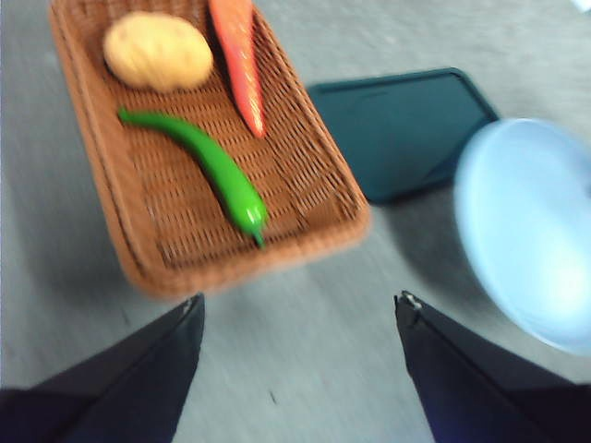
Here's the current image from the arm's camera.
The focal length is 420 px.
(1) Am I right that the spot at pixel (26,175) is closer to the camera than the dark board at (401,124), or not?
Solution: yes
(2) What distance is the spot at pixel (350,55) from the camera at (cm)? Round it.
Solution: 55 cm.
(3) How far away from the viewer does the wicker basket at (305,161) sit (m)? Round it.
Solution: Depth: 0.39 m.
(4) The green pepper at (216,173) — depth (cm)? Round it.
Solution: The depth is 35 cm.
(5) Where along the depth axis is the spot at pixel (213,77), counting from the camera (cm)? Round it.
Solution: Estimated at 44 cm.
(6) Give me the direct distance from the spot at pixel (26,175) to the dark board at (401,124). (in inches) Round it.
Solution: Straight line: 15 in.
